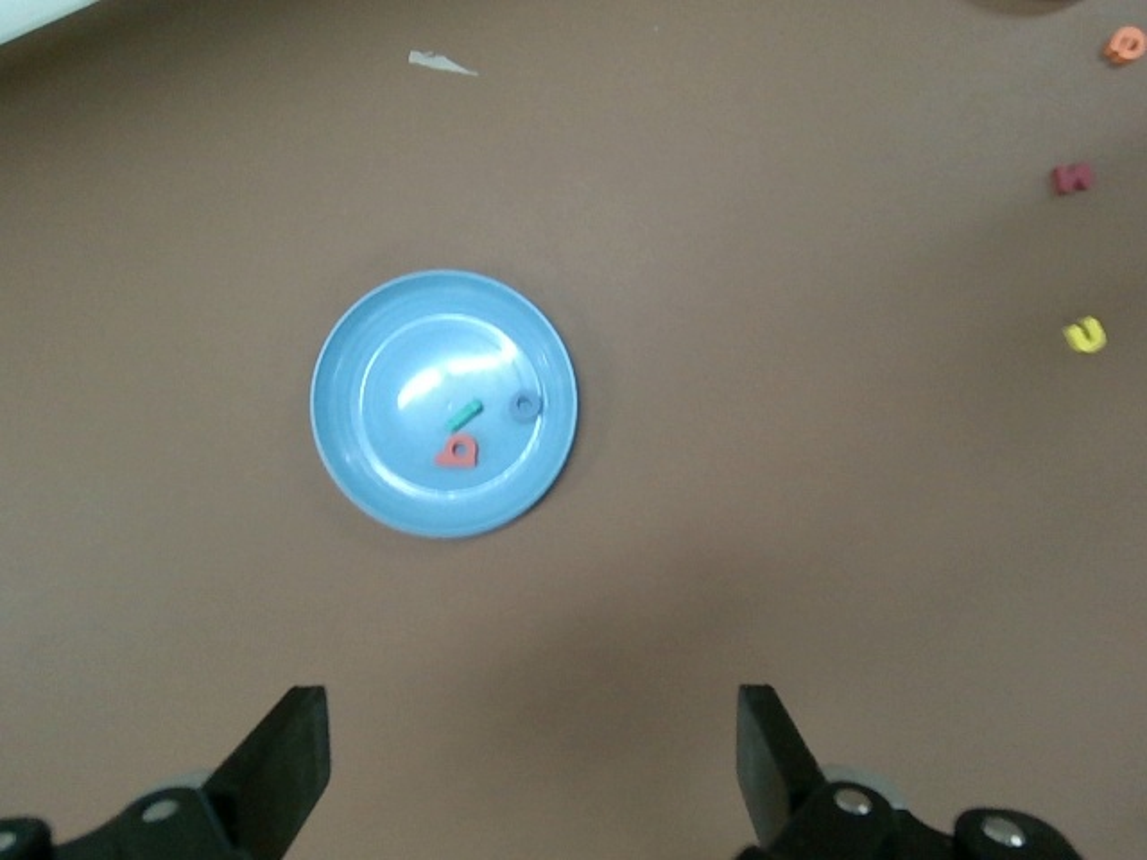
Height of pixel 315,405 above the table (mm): 20
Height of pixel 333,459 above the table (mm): 16
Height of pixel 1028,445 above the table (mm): 0
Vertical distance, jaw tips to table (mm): 380
